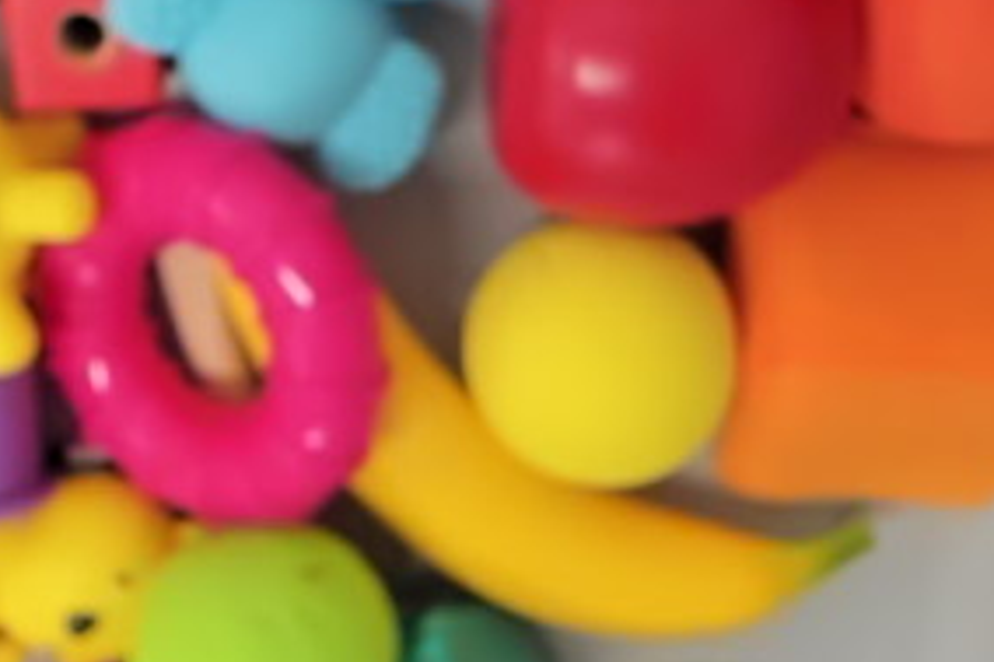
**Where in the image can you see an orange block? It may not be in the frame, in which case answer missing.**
(925,313)

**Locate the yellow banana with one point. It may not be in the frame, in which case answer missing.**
(544,520)

